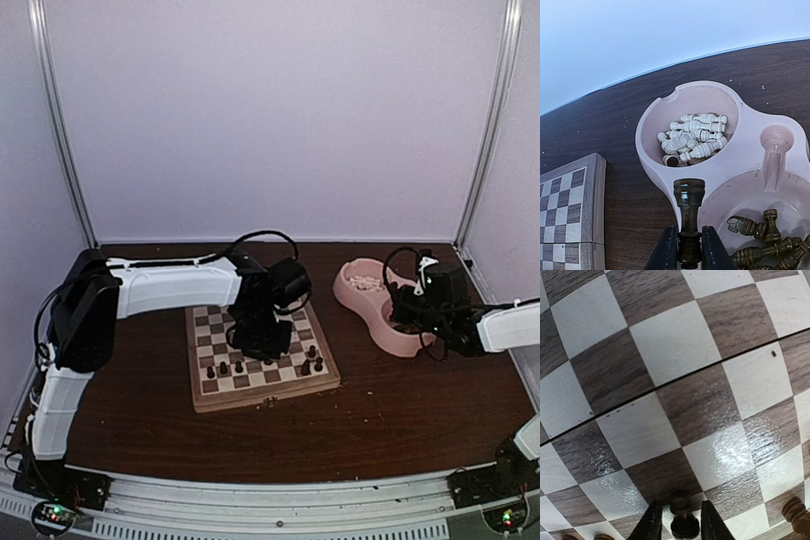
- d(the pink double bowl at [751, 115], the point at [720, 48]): 26.1 cm
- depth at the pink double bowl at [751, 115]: 18.9 cm
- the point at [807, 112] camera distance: 21.6 cm
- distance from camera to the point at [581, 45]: 40.4 cm
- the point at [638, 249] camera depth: 20.0 cm
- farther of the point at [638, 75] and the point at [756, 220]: The point at [638, 75]
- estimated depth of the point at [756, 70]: 30.1 cm
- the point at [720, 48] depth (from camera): 38.4 cm
